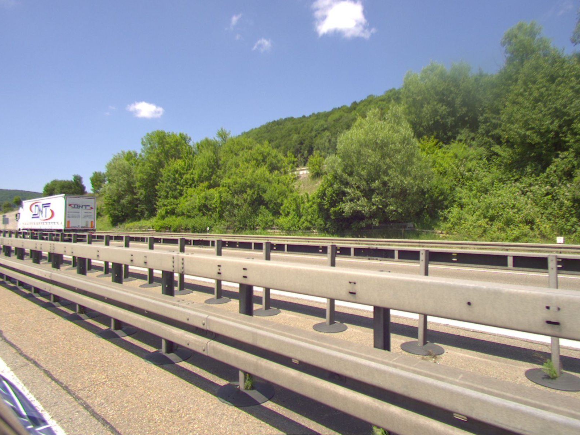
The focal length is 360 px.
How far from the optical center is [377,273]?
38.0 feet

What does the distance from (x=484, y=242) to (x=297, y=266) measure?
43.4 feet

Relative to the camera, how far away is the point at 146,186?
5049 cm

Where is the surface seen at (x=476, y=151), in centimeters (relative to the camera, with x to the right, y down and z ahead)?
(1438, -495, 2754)

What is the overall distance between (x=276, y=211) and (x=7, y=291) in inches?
988

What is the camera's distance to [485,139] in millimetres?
26042

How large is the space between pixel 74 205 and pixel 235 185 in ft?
44.8

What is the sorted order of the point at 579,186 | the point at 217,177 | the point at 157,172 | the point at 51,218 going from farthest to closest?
the point at 157,172 → the point at 217,177 → the point at 51,218 → the point at 579,186

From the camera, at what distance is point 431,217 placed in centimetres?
2532

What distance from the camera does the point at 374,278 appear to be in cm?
1029

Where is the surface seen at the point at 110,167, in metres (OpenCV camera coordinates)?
(-28.31, -7.68, 57.79)

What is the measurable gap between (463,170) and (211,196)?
80.3 ft

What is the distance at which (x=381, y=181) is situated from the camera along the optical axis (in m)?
23.3

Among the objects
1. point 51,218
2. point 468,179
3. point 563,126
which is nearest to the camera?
point 563,126

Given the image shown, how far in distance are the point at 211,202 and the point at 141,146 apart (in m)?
17.7

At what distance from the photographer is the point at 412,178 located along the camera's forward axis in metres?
23.9

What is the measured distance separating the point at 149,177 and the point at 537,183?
151ft

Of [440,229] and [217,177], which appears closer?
[440,229]

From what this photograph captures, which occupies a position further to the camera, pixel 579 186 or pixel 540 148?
pixel 540 148

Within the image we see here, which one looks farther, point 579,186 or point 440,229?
point 440,229

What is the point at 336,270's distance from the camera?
1227 cm

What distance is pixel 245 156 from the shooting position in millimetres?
39110

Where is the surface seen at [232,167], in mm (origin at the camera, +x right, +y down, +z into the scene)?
(-6426, -5410, 40493)
